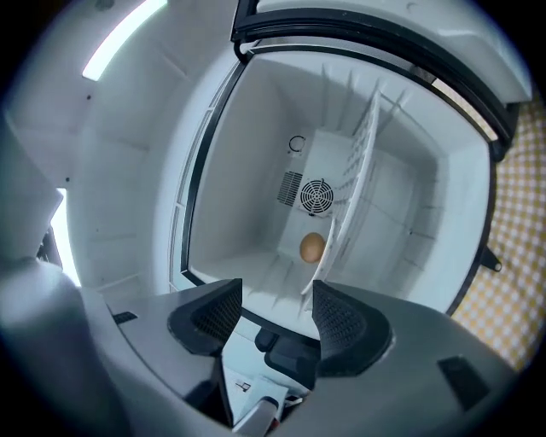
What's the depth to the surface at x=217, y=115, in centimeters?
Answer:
Roughly 14.5 centimeters from the viewpoint.
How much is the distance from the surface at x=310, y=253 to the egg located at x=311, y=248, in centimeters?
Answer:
About 0.7 centimeters, straight-line.
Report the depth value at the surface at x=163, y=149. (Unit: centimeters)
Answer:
I'd estimate 133.5 centimeters.
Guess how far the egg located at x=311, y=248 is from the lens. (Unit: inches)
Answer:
It's 7.9 inches away.
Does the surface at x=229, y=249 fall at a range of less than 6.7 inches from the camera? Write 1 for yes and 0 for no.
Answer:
0
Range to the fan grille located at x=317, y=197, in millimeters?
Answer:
The depth is 304 millimeters.
